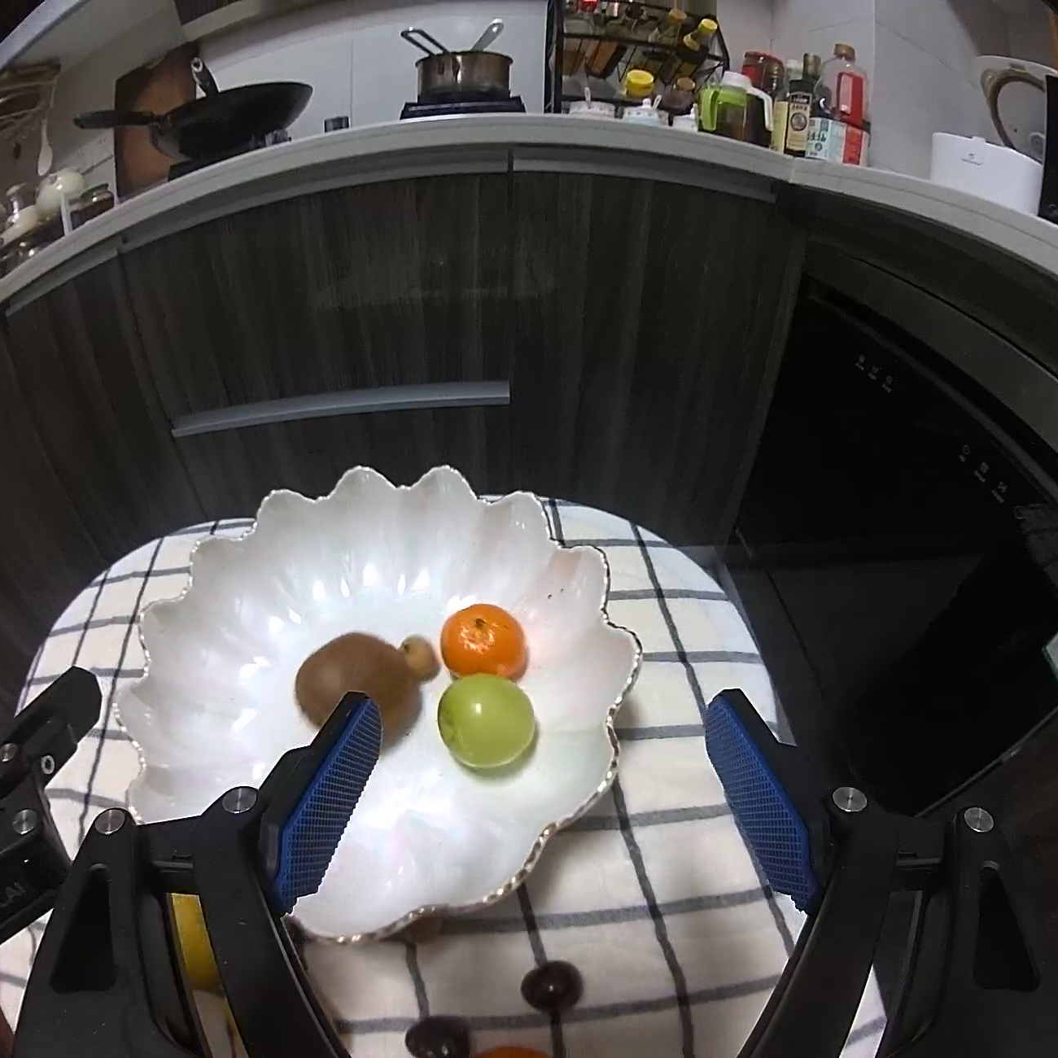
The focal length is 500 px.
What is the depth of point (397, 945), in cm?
18.4
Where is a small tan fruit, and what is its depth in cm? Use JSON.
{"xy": [419, 653], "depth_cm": 27.5}
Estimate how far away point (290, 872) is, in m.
0.062
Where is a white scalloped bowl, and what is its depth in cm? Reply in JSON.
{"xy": [259, 619], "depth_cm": 29.9}
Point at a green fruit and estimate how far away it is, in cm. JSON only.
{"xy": [487, 721], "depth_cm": 22.3}
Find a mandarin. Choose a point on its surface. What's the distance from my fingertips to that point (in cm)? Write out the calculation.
Where the fingertips would meet: at (546, 698), depth ≈ 12.9 cm
Mandarin: at (484, 641), depth ≈ 26.8 cm
Forward = object depth - fingertip depth = 26.8 - 12.9 = 13.9 cm
Right of the fingertips ≈ -3.2 cm
Down from the fingertips ≈ 0.7 cm
Distance = √(forward² + right² + down²) = √(13.9² + (-3.2)² + 0.7²) = 14.3 cm
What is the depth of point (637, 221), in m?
0.537
